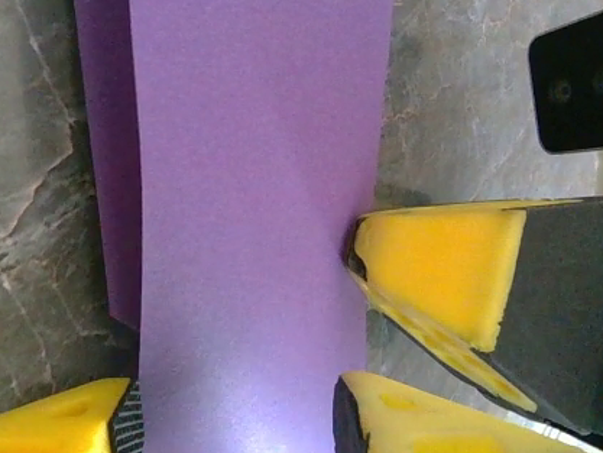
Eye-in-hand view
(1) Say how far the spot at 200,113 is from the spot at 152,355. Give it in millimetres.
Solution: 44 mm
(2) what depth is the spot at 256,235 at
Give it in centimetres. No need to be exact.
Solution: 12 cm
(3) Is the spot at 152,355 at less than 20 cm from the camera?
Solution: yes
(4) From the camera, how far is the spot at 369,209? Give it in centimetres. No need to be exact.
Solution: 16 cm
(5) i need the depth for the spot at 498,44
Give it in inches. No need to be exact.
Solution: 9 in
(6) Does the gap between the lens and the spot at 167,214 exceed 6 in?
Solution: no
